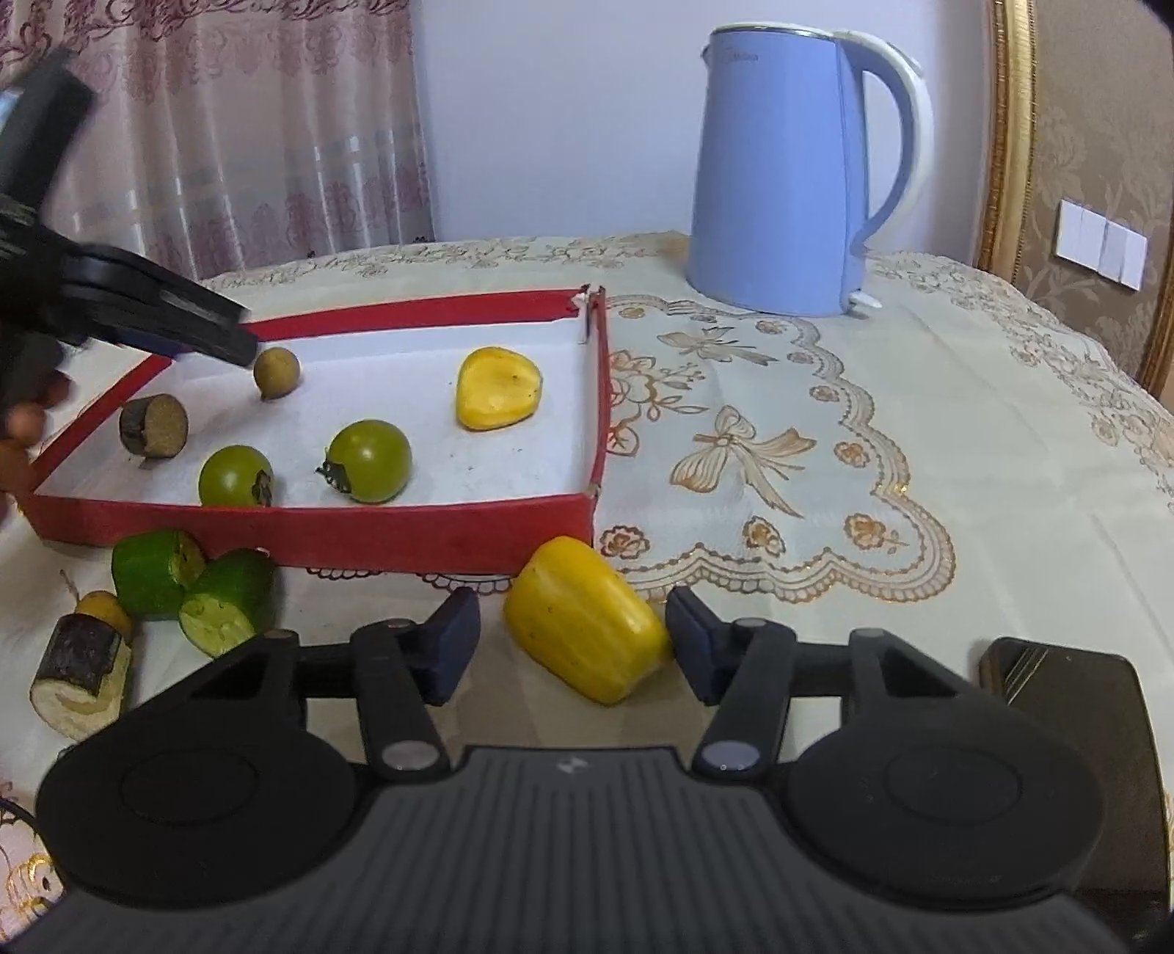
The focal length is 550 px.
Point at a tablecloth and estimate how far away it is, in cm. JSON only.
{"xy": [916, 439], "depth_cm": 23.8}
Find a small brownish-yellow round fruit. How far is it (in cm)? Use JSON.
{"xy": [276, 372], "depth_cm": 28.1}
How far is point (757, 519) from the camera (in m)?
0.197
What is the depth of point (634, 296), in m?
0.400
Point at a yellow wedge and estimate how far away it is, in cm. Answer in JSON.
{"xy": [497, 386], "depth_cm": 24.6}
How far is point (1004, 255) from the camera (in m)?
0.575
